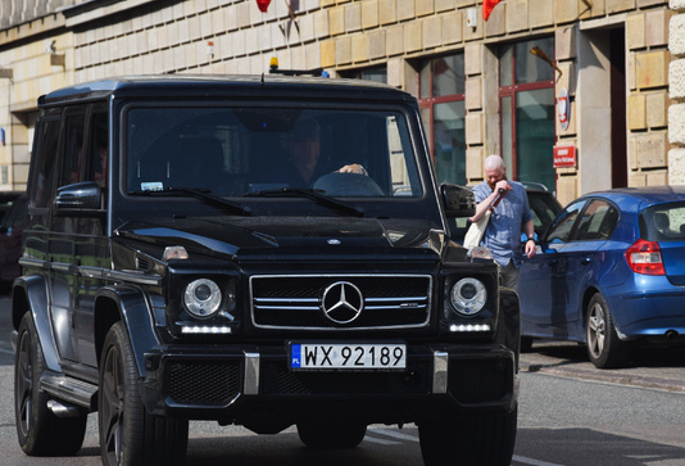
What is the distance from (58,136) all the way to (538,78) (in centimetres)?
1659

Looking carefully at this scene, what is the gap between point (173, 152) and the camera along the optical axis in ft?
28.0

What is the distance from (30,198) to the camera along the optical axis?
10.3 m

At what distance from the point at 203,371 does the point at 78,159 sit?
2278 millimetres

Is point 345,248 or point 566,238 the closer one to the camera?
point 345,248

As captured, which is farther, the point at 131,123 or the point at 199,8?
the point at 199,8

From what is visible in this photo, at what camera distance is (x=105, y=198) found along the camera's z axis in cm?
845

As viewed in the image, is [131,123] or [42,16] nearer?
[131,123]

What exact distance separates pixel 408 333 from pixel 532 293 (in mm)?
8931

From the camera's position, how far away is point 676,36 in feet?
71.1

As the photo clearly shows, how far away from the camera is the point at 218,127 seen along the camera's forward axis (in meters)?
8.64

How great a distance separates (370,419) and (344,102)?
188cm

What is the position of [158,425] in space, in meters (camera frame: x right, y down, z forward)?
(-0.79, 0.82, 7.48)

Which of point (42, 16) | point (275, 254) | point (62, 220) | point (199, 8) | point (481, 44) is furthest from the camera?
point (42, 16)

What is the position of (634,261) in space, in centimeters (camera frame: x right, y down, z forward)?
(240, 23, 1442)

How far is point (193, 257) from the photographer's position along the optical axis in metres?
7.44

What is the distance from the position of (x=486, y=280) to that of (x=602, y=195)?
8.06m

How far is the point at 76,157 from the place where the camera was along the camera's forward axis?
9.23m

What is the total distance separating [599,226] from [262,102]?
708 cm

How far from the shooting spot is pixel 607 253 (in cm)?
1471

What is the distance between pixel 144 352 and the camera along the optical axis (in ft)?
24.2

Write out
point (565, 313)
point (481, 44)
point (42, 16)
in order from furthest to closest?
point (42, 16) > point (481, 44) > point (565, 313)

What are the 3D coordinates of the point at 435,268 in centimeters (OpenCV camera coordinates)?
(40, 15, 754)
